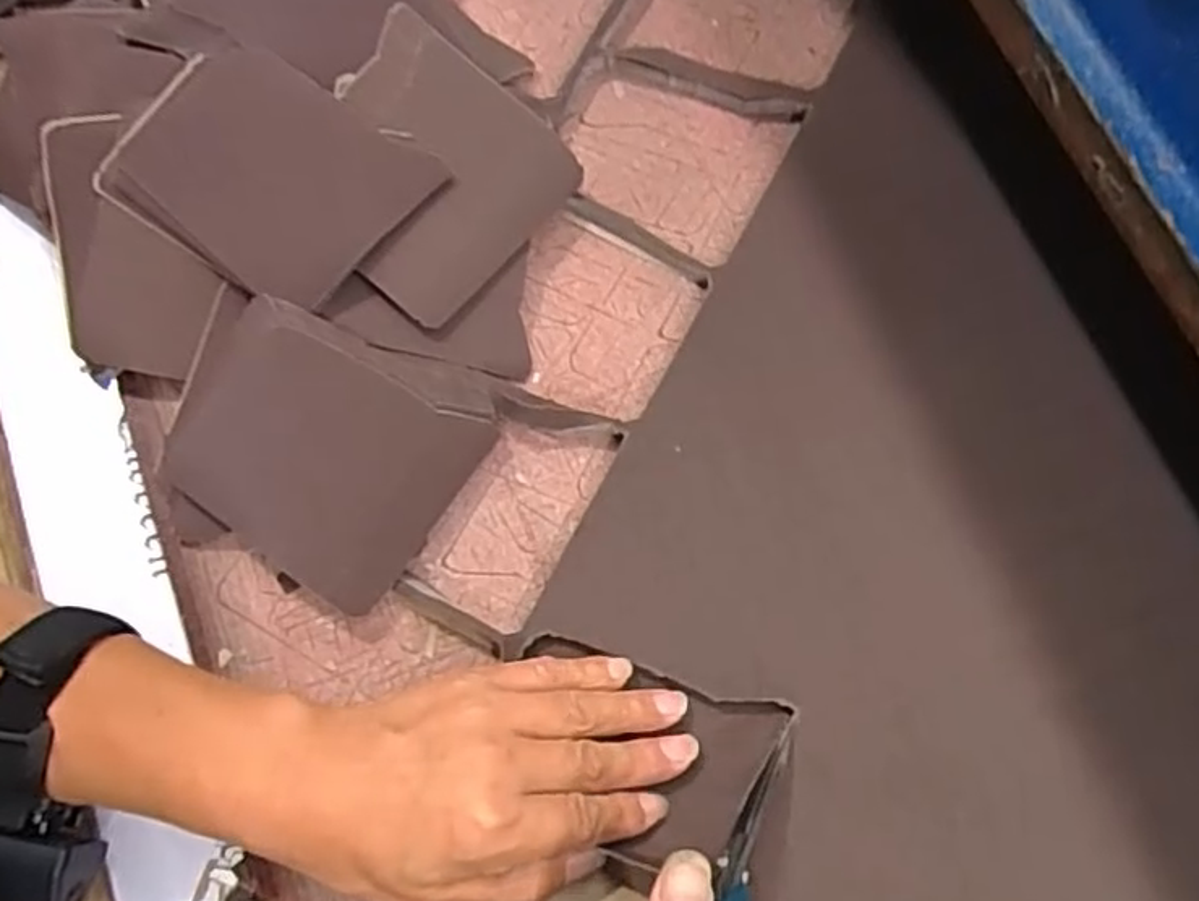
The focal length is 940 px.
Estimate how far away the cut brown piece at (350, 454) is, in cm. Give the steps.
Edge pixels: (202, 352), (444, 513)
Real size ≈ 12.4 cm
Size in pixels = sqrt((444 - 202)^2 + (513 - 352)^2) = 291 px
Distance = focal length * real size / size in pixels = 940 * 12.4 / 291 = 40.1 cm
